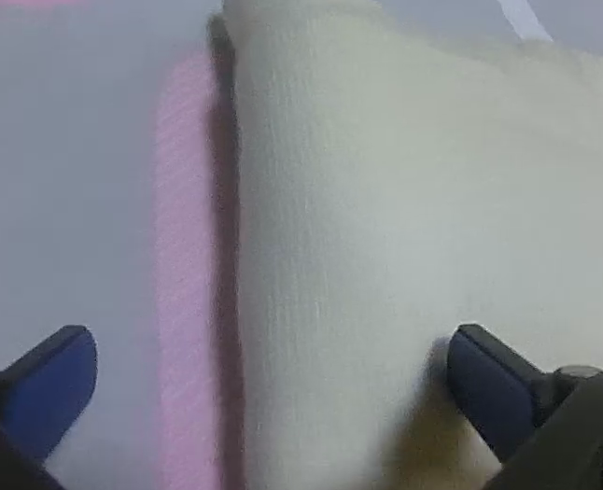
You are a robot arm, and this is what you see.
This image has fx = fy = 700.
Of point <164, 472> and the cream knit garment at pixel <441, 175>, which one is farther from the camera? the cream knit garment at pixel <441, 175>
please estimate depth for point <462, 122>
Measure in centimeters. 20.7 centimeters.
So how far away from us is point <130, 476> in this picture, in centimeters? Estimated at 15.3 centimeters.
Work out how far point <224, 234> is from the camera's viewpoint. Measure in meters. It's about 0.204 meters away.
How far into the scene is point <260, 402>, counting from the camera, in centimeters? About 15.5 centimeters from the camera.
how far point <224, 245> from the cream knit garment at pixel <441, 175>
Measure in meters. Straight line: 0.065 meters.
